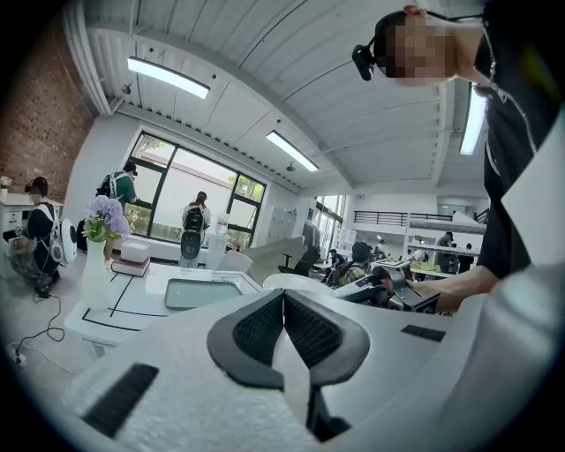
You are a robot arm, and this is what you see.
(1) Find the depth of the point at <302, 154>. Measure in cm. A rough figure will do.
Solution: 214
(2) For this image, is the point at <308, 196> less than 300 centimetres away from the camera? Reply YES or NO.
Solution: NO
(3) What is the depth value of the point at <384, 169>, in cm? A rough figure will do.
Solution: 228
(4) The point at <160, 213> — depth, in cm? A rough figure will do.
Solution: 232
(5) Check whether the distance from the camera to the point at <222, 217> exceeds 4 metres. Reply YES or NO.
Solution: NO
